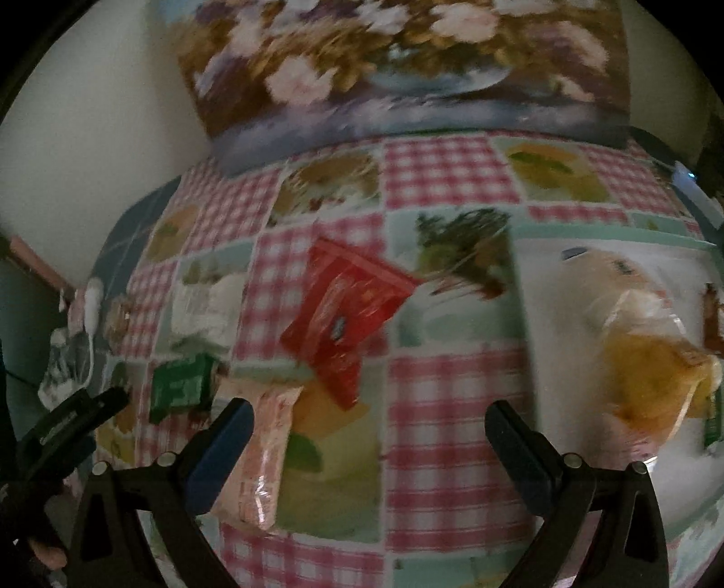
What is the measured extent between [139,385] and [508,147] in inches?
18.71

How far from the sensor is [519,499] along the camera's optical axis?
4.56 inches

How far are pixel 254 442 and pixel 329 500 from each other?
2.25 inches

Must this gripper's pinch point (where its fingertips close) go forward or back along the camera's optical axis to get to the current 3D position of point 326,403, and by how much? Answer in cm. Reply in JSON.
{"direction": "forward", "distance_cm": 3.9}

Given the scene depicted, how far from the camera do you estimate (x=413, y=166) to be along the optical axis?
245 millimetres

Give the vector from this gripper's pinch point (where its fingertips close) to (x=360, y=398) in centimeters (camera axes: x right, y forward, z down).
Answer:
(-0.4, 3.6, 1.3)

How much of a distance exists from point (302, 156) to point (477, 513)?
391 mm

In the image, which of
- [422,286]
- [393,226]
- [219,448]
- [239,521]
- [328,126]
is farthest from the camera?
[328,126]

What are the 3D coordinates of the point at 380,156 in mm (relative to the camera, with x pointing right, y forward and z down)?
(16, 264, -175)

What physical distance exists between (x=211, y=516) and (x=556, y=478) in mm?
219

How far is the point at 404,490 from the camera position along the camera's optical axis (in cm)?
13.5

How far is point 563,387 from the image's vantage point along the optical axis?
0.131m

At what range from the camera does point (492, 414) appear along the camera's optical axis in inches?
3.81

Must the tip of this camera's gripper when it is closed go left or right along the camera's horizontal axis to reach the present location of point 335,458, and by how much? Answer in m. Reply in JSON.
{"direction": "left", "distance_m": 0.020}

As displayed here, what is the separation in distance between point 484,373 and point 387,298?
0.077 m

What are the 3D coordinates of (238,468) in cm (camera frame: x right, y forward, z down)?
(-7.2, 12.8, 8.5)

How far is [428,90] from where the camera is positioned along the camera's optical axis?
229 mm

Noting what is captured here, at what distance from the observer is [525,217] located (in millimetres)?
192

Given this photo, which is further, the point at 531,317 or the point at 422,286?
the point at 422,286

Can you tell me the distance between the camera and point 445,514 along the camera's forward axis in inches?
4.85

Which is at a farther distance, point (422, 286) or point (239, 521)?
point (422, 286)

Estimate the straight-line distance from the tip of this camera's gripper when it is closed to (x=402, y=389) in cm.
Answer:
3.9

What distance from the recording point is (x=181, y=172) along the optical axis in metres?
0.417

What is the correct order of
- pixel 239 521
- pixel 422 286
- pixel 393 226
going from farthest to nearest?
pixel 393 226
pixel 422 286
pixel 239 521

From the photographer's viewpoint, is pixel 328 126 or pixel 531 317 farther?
pixel 328 126

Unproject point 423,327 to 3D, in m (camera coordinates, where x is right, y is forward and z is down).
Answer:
(0.036, 0.175, 0.006)

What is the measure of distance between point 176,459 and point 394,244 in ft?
0.635
